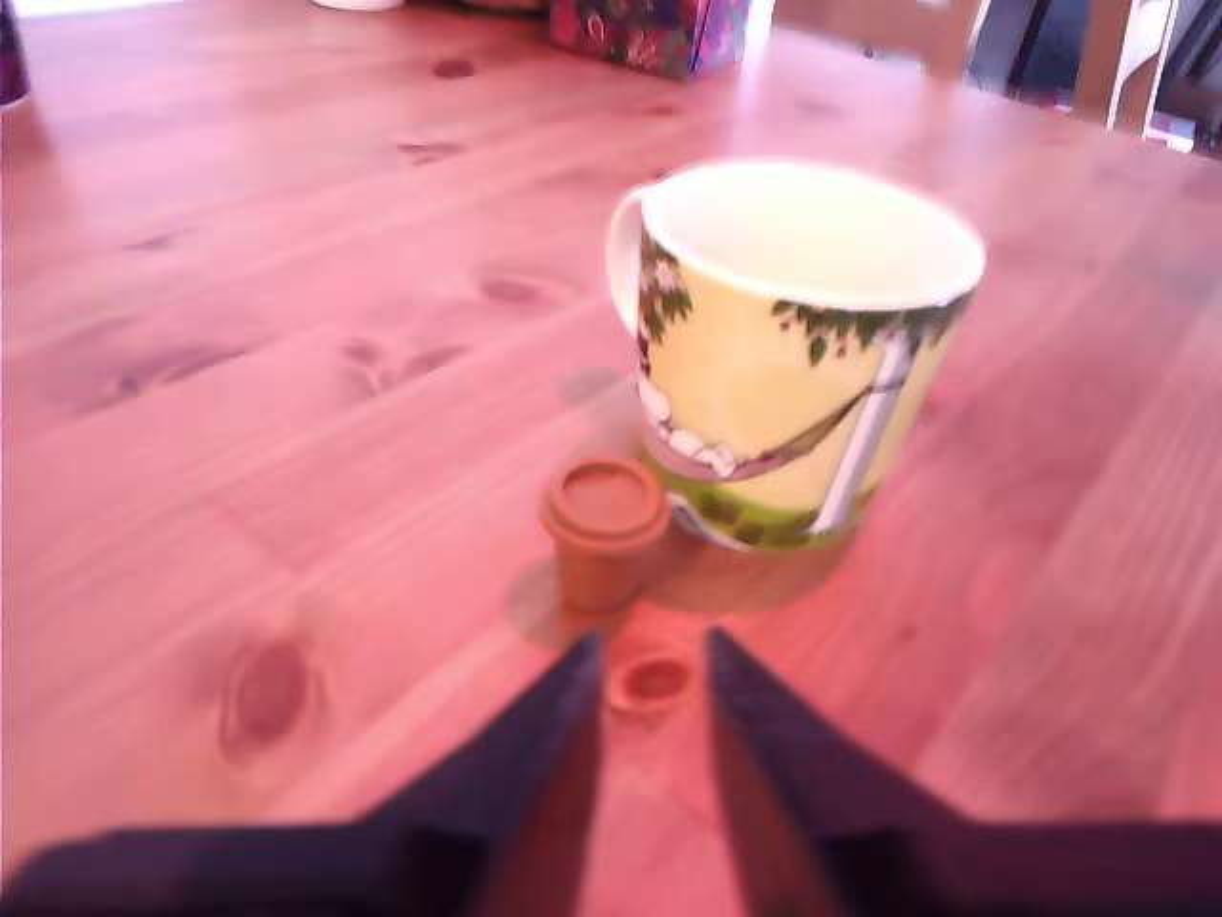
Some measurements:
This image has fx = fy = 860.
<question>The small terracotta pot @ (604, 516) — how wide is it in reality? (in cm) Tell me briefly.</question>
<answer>About 2.6 centimetres across.</answer>
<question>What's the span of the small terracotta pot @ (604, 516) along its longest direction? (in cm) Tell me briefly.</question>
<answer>About 3.7 centimetres.</answer>
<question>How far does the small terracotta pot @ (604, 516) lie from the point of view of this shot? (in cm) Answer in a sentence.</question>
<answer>I'd say 19.7 centimetres.</answer>
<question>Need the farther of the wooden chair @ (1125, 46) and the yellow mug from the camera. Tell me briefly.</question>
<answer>The wooden chair, I'd say.</answer>
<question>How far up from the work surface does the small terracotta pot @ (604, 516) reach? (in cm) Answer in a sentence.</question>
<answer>It's 3.1 centimetres tall.</answer>
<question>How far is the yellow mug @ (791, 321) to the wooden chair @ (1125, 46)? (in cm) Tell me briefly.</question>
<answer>Somewhere around 67.6 centimetres.</answer>
